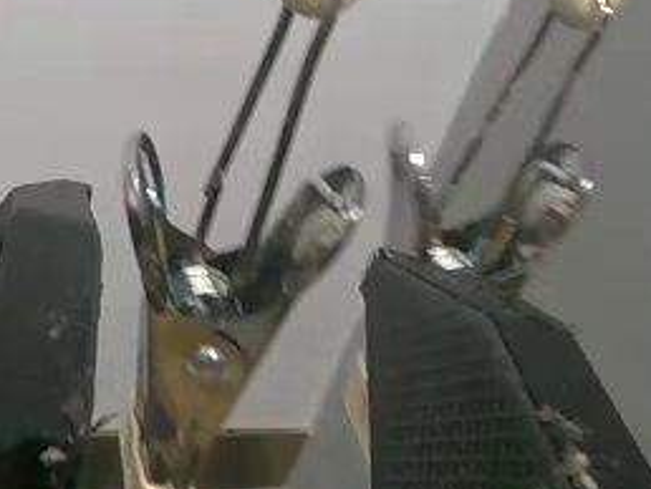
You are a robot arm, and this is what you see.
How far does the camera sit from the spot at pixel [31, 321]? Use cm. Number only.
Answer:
7.2
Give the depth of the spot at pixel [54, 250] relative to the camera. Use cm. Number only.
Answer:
8.2
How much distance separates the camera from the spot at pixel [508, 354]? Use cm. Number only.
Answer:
8.1
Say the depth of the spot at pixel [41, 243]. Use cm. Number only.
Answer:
8.2
